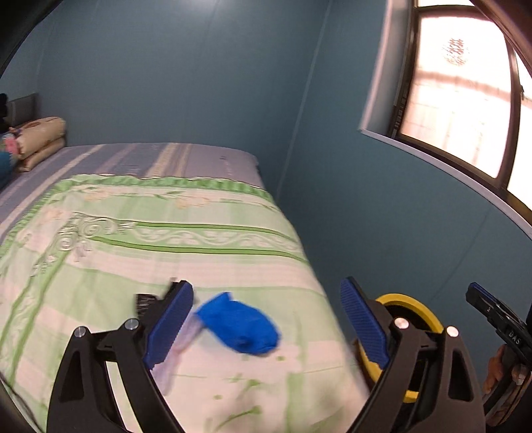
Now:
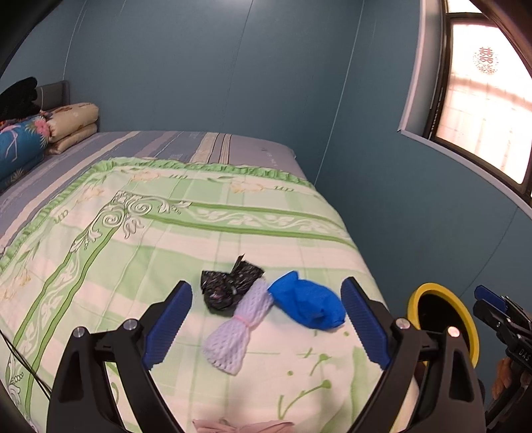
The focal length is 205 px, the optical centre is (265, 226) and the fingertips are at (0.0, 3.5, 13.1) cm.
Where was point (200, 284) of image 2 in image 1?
[134, 307]
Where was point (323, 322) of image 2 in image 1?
[250, 348]
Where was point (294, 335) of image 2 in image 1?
[223, 360]
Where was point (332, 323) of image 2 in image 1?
[258, 349]
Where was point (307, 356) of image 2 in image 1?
[235, 381]
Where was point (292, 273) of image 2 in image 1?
[223, 295]
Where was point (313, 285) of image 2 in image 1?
[243, 307]
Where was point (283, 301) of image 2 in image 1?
[213, 324]
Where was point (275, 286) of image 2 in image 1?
[205, 309]
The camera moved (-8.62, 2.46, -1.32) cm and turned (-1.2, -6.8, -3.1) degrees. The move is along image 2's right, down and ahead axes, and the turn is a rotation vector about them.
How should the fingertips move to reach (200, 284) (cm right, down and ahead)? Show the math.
In image 1: (134, 307)
Lens distortion: too large to triangulate
Depth by eye: about 31.3 cm
Right of the camera: about -10.6 cm
Down from the camera: about 9.5 cm
From the fingertips = (right, down, depth) - fingertips = (-10.6, 9.5, 31.3) - (0.0, 3.5, 13.1) = (-10.6, 6.0, 18.2) cm
Between the fingers? no
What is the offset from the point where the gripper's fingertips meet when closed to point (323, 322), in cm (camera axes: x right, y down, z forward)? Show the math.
In image 1: (250, 348)
Lens distortion: too large to triangulate
Depth by eye: about 27.3 cm
Right of the camera: about 8.7 cm
Down from the camera: about 14.4 cm
From the fingertips = (right, down, depth) - fingertips = (8.7, 14.4, 27.3) - (0.0, 3.5, 13.1) = (8.7, 10.9, 14.2) cm
Between the fingers? no
